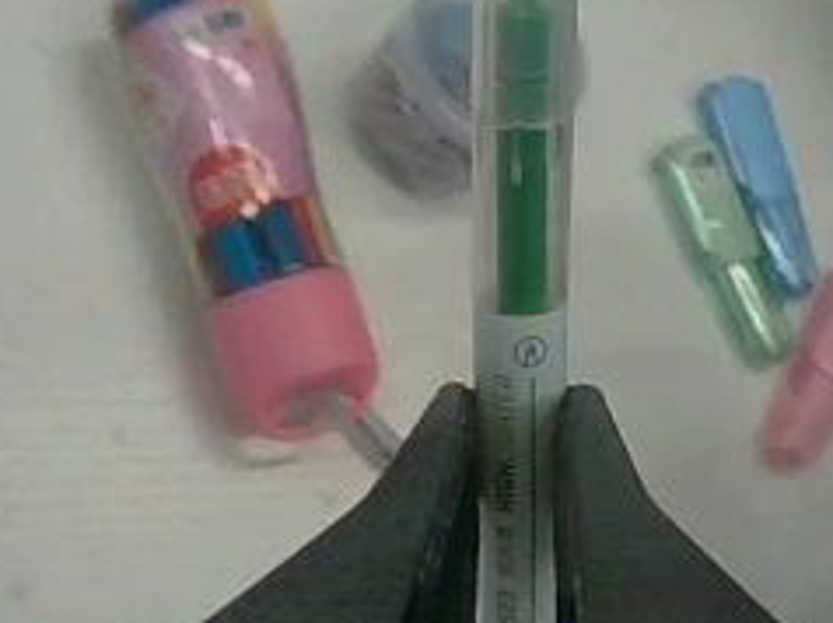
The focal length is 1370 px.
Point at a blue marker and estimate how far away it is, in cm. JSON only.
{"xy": [757, 180], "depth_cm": 49.1}
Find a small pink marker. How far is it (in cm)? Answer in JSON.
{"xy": [824, 362], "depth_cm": 47.9}
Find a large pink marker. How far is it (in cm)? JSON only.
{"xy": [246, 250], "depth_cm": 36.7}
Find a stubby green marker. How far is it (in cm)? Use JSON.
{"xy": [705, 250], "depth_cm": 47.5}
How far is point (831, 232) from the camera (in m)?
0.519
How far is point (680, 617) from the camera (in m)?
0.087
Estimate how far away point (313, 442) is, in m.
0.395
